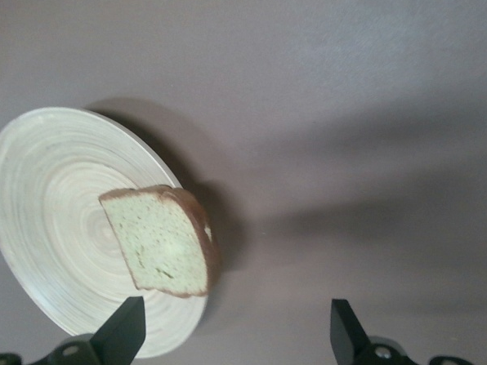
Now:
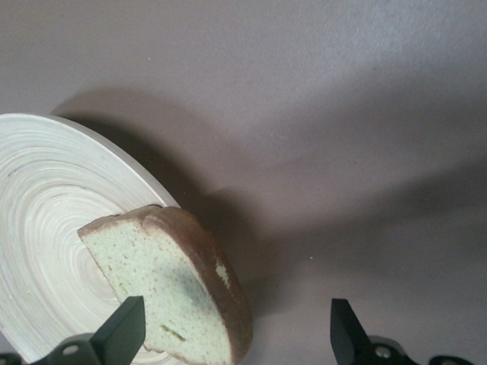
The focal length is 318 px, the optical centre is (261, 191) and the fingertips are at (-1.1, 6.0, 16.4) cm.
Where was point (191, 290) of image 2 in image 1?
[186, 241]
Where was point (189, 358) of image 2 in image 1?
[174, 290]
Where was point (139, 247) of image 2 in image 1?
[153, 211]
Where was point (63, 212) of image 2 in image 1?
[84, 181]
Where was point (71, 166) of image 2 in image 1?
[102, 150]
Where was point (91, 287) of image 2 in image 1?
[95, 241]
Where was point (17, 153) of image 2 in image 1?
[60, 134]
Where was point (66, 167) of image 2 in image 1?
[98, 150]
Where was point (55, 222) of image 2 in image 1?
[75, 188]
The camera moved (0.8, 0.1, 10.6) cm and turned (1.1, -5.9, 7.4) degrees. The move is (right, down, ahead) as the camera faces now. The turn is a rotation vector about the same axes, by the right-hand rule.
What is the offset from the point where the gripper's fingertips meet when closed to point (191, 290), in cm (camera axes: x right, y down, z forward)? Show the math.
Match in image 1: (186, 241)
Lens distortion: small
With the camera's turn undone = (186, 241) rotated by (-1.1, 5.9, -7.4) degrees = (227, 253)
Parallax in y = 253 − 290 = -37 px
Pixels from centre = 253 − 191 = 62 px
Depth = (focal length × move down − pixels from centre × move ahead) / parallax = (318 × 0.1 − 62 × 10.6) / (-37) = (31.8 − 657.2) / (-37) = -625.4 / (-37) = 16.9 cm
Right of the camera = (x − centre x) × depth / focal length = (191 − 261) × 16.9 / 318 = -3.7 cm
Down from the camera = (y − centre y) × depth / focal length = (290 − 191) × 16.9 / 318 = 5.3 cm
Offset = (right, down, depth) − fingertips = (-3.7, 5.3, 16.9) − (-1.1, 6.0, 16.4) = (-2.6, -0.7, 0.5) cm
Between the fingers? maybe
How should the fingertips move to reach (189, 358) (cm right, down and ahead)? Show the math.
Match in image 1: (174, 290)
Lens distortion: small
With the camera's turn undone = (174, 290) rotated by (-1.1, 5.9, -7.4) degrees = (221, 303)
Parallax in y = 303 − 358 = -55 px
Pixels from centre = 303 − 191 = 112 px
Depth = (focal length × move down − pixels from centre × move ahead) / parallax = (318 × 0.1 − 112 × 10.6) / (-55) = (31.8 − 1187.2) / (-55) = -1155.4 / (-55) = 21.0 cm
Right of the camera ≈ -4.8 cm
Down from the camera ≈ 11.2 cm
Offset = (right, down, depth) − fingertips = (-4.8, 11.2, 21.0) − (-1.1, 6.0, 16.4) = (-3.7, 5.2, 4.6) cm
Between the fingers? no
